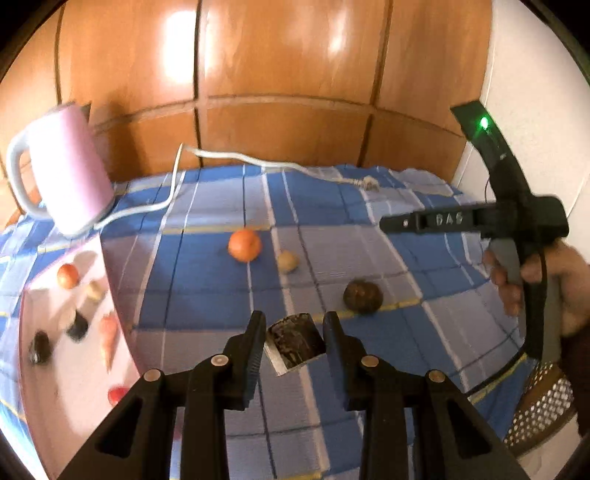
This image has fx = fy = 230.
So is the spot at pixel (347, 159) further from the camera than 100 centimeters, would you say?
no
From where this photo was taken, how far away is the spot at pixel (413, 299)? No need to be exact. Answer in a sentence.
The camera is separated from the spot at pixel (413, 299) by 26 centimeters.
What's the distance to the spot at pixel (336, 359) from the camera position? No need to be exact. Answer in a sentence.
The distance between the lens and the spot at pixel (336, 359) is 8 centimeters.
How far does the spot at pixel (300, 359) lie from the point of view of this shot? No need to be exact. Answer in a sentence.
The spot at pixel (300, 359) sits 11 centimeters from the camera.
